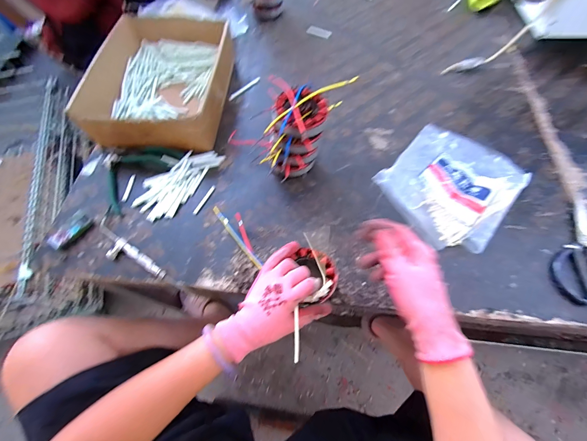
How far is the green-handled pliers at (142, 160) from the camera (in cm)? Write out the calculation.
Opposite edges: (115, 214), (182, 151)
True size parallel to the image plane ~ 17.5 cm
Size in the image = sqrt((182 - 115)**2 + (214 - 151)**2) = 92 px
Focal length ~ 270 px
Depth = focal length * true size / size in the image = 270 * 17.5 / 92 = 51.4 cm
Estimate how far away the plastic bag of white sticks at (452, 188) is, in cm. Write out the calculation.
Opposite edges: (378, 172), (486, 246)
True size parallel to the image plane ~ 22.9 cm
Size in the image = sqrt((486 - 378)**2 + (246 - 172)**2) = 131 px
Depth = focal length * true size / size in the image = 270 * 22.9 / 131 = 47.2 cm
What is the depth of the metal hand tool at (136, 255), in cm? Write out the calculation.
Opposite edges: (99, 228), (165, 277)
True size parallel to the image plane ~ 13.5 cm
Size in the image = sqrt((165 - 99)**2 + (277 - 228)**2) = 82 px
Depth = focal length * true size / size in the image = 270 * 13.5 / 82 = 44.5 cm
